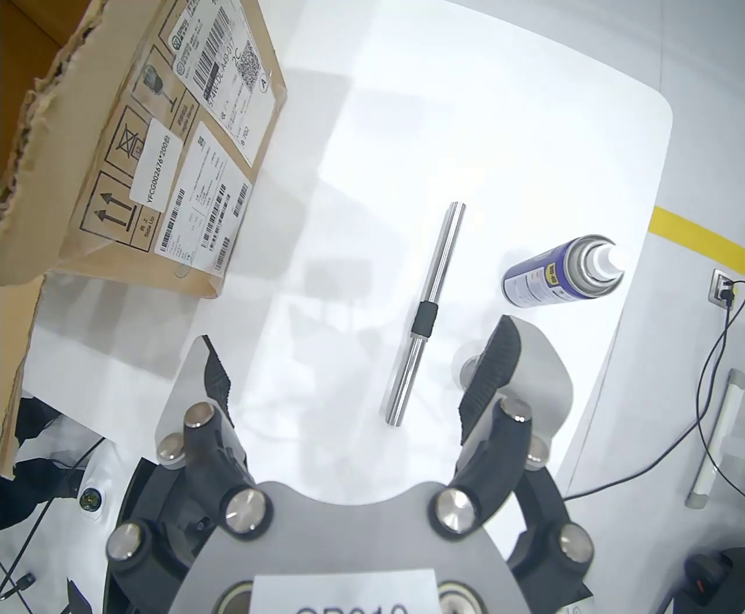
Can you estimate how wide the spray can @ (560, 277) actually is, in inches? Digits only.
1.6
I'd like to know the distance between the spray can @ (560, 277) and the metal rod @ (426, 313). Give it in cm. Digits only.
11.1
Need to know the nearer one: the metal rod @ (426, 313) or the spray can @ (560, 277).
spray can
